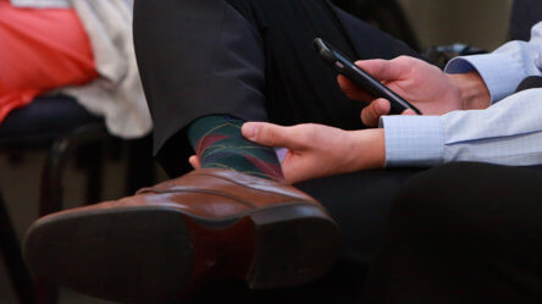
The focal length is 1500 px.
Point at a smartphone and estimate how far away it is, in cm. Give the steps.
Pixel: (361, 77)
Edges: (313, 43), (421, 114)
Size in pixels = sqrt((421 - 313)^2 + (114 - 43)^2) = 129 px
Actual size ≈ 14.7 cm
Distance = focal length * actual size / size in pixels = 1500 * 14.7 / 129 = 170.9 cm
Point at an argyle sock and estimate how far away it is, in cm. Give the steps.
Pixel: (231, 148)
Edges: (188, 127), (282, 173)
Size in pixels = sqrt((282 - 188)^2 + (173 - 127)^2) = 105 px
Actual size ≈ 11.0 cm
Distance = focal length * actual size / size in pixels = 1500 * 11.0 / 105 = 157.1 cm
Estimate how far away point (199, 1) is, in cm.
170.6
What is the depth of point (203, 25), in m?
1.678
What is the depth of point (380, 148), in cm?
159.4
